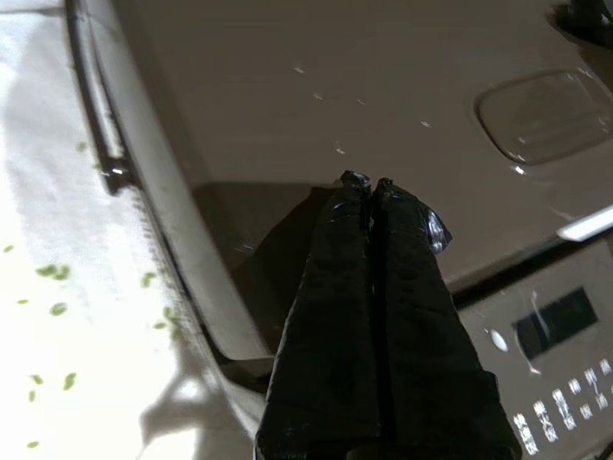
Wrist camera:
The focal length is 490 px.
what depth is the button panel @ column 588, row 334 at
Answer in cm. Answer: 23.7 cm
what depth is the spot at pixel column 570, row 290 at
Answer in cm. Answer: 24.1 cm
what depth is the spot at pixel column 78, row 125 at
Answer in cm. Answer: 42.2 cm
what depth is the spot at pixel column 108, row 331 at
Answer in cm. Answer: 36.4 cm
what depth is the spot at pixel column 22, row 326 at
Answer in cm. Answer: 35.3 cm
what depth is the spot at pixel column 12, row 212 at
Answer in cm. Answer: 38.4 cm
